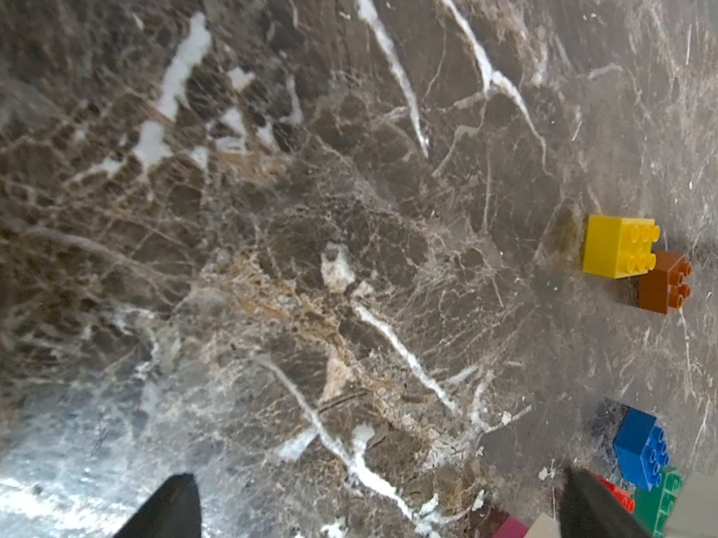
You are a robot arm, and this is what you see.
the yellow block sideways correction (cm): 13.4 to the right
remaining TCP advance to the yellow block (cm): 16.8
